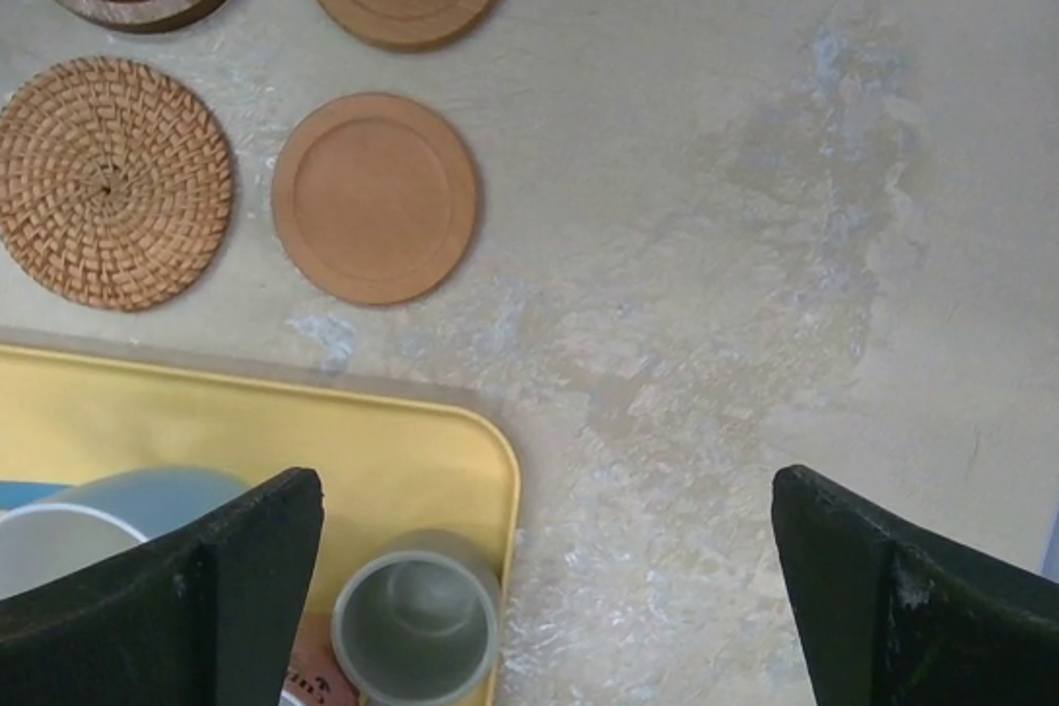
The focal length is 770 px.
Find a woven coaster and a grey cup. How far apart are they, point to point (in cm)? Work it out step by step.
Woven coaster: at (107, 164), depth ≈ 33.0 cm
Grey cup: at (414, 621), depth ≈ 35.0 cm
Gap across the image ≈ 24.3 cm
Depth gap = 35.0 − 33.0 = 2.0 cm
Total distance = √(gap across the image² + depth gap²) = √(24.3² + 2.0²) = 24.4 cm
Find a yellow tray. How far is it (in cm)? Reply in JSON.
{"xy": [4, 413], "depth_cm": 34.4}
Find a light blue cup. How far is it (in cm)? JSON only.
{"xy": [57, 529], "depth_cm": 25.7}
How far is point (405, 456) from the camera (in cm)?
34.7
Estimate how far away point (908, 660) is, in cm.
9.4
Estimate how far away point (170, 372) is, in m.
0.331
